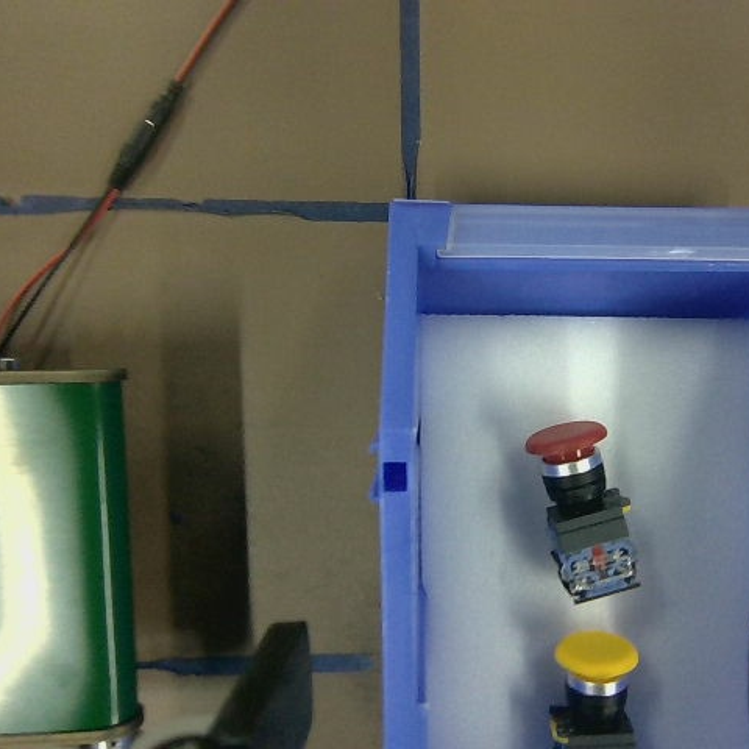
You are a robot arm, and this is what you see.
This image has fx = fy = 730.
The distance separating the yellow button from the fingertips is 20.6 centimetres.
